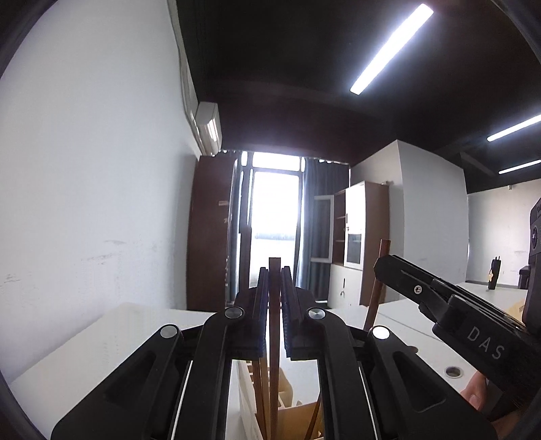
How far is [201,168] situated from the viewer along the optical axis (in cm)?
204.1

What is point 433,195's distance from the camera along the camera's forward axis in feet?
6.345

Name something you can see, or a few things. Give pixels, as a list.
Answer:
- upright chopstick (274,304)

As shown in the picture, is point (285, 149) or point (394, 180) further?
point (285, 149)

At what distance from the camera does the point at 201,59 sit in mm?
1404

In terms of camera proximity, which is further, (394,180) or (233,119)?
(233,119)

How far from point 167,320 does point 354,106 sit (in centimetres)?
260.7

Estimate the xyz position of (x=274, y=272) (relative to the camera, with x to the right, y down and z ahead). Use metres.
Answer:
(0.000, 0.027, 0.113)

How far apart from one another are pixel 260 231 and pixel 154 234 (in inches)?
78.92

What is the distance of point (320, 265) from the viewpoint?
2858mm

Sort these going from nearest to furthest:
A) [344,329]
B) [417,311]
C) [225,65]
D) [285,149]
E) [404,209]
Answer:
[344,329]
[417,311]
[225,65]
[404,209]
[285,149]

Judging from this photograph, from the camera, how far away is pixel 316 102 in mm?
2106

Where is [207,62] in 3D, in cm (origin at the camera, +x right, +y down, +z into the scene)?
(-67.0, -160.4, 153.9)

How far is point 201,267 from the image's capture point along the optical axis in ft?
6.435

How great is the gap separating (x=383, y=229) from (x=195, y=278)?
2056 mm

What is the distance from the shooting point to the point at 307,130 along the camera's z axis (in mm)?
2584

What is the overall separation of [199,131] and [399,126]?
2.456 m

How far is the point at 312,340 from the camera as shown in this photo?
0.067m
